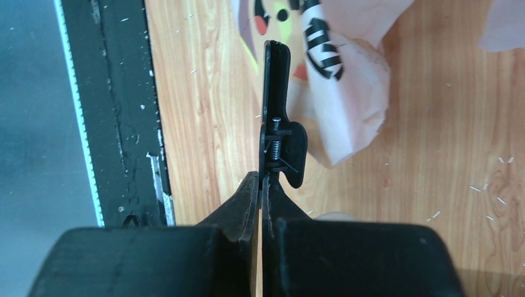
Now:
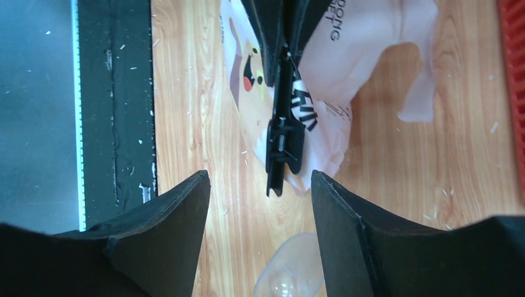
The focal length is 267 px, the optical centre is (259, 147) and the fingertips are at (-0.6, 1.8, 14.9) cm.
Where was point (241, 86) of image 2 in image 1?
[253, 29]
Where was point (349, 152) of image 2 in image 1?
[384, 113]
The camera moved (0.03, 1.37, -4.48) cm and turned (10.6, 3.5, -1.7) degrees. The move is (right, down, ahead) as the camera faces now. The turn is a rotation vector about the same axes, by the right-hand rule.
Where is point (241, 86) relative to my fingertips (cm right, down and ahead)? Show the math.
In image 1: (253, 29)
Lens distortion: small
Corrected for the turn = (253, 29) rotated by (-10.6, -3.5, 1.7) degrees = (240, 84)
Parallax in y = 84 - 86 = -2 px, too small to triangulate
Depth ≈ 25.3 cm
Right of the camera = (x - centre x) * depth / focal length = (241 - 259) * 25.3 / 267 = -1.7 cm
Down from the camera = (y - centre y) * depth / focal length = (86 - 147) * 25.3 / 267 = -5.8 cm
Offset = (right, down, depth) - fingertips = (-1.7, -5.8, 25.3) - (-0.6, 1.8, 14.9) = (-1.1, -7.6, 10.4) cm
Between the fingers? no
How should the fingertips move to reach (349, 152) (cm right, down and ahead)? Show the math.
In image 1: (384, 113)
Lens distortion: small
Corrected for the turn = (384, 113) rotated by (-10.6, -3.5, 1.7) degrees = (364, 166)
Parallax in x = 364 - 349 = 15 px
Pixels from centre = 364 - 259 = 105 px
Depth = (focal length * move right - pixels from centre * move ahead) / parallax = (267 * 0.03 - 105 * (-4.48)) / 15 = (8.01 - (-470.4)) / 15 = 478.41 / 15 = 31.9 cm
Right of the camera = (x - centre x) * depth / focal length = (349 - 259) * 31.9 / 267 = 10.8 cm
Down from the camera = (y - centre y) * depth / focal length = (152 - 147) * 31.9 / 267 = 0.6 cm
Offset = (right, down, depth) - fingertips = (10.8, 0.6, 31.9) - (-0.6, 1.8, 14.9) = (11.4, -1.2, 17.0) cm
Between the fingers? no
